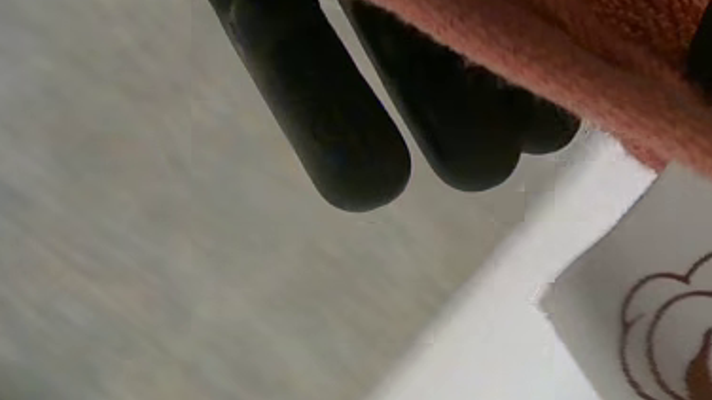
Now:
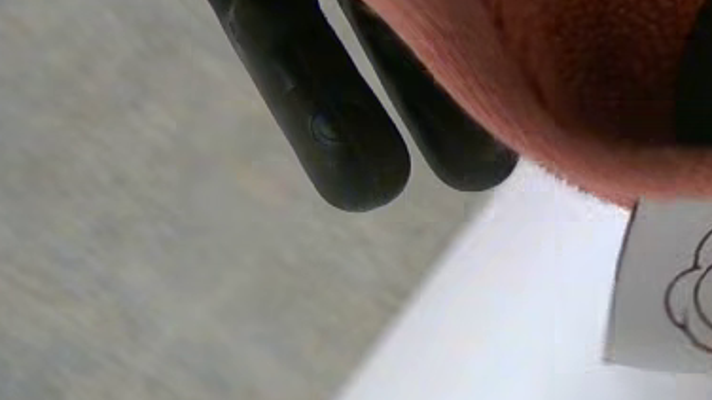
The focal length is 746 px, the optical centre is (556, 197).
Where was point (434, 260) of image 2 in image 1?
[479, 265]
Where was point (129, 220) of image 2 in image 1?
[178, 203]
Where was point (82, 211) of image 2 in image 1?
[133, 190]
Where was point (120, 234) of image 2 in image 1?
[168, 215]
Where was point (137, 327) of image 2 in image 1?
[178, 310]
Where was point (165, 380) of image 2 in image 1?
[201, 367]
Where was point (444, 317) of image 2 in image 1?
[486, 323]
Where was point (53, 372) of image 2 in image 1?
[93, 350]
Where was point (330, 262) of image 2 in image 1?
[374, 259]
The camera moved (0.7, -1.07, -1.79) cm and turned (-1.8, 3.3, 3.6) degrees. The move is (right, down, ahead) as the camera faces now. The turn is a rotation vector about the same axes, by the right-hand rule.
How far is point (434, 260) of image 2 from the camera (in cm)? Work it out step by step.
Match in image 1: (479, 265)
Lens distortion: small
Corrected for the turn = (479, 265) rotated by (1.8, -3.3, -3.6) degrees = (439, 248)
Disparity in y = 248 - 260 = -12 px
Pixels from centre = 248 - 197 = 51 px
Depth = (focal length * move down - pixels from centre * move ahead) / disparity = (746 * (-1.07) - 51 * (-1.79)) / (-12) = (-798.22 - (-91.29)) / (-12) = -706.93 / (-12) = 58.9 cm
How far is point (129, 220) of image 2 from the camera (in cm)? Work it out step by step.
Match in image 1: (178, 203)
Lens distortion: small
Corrected for the turn = (178, 203) rotated by (1.8, -3.3, -3.6) degrees = (123, 205)
Disparity in y = 205 - 220 = -15 px
Pixels from centre = 205 - 197 = 8 px
Depth = (focal length * move down - pixels from centre * move ahead) / disparity = (746 * (-1.07) - 8 * (-1.79)) / (-15) = (-798.22 - (-14.32)) / (-15) = -783.9 / (-15) = 52.3 cm
